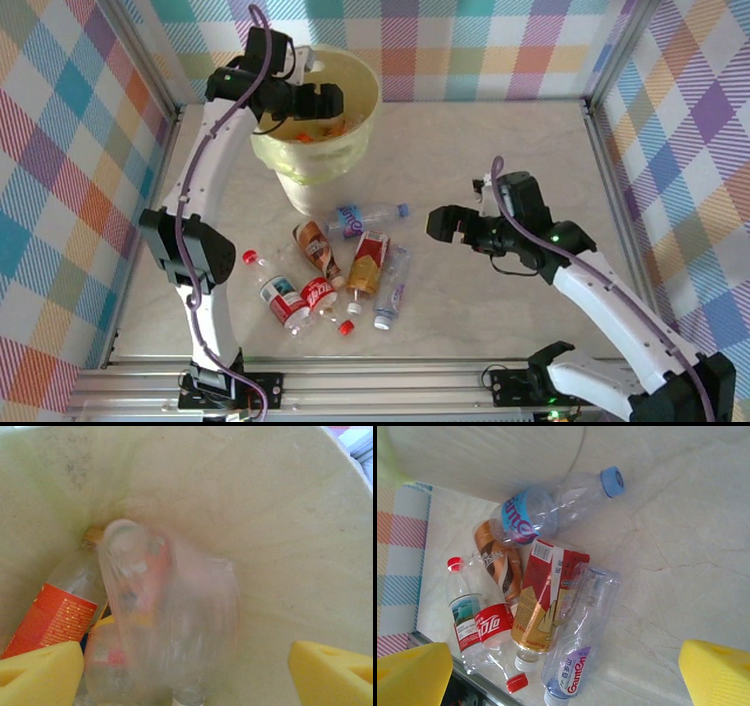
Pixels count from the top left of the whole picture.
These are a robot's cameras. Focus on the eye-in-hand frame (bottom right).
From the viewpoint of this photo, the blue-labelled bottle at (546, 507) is 11.3 inches away.
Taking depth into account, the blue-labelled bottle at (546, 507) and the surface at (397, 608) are 24.9 inches apart.
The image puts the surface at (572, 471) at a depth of 13.2 inches.
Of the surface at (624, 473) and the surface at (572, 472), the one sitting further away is the surface at (572, 472).
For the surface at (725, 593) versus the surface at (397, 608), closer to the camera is the surface at (725, 593).
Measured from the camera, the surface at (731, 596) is 8.2 inches away.
